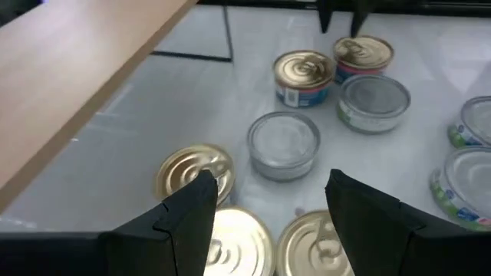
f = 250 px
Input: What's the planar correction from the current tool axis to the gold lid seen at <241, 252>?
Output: Left 1.6 cm and down 10.5 cm
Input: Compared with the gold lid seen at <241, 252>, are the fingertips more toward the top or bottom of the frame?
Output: Top
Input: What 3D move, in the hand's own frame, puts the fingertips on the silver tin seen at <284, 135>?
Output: Right 3.2 cm, down 4.0 cm and forward 18.6 cm
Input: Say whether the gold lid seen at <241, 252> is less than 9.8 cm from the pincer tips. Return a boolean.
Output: False
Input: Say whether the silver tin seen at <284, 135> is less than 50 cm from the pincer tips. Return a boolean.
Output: True
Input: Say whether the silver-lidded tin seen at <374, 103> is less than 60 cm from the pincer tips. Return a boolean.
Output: True
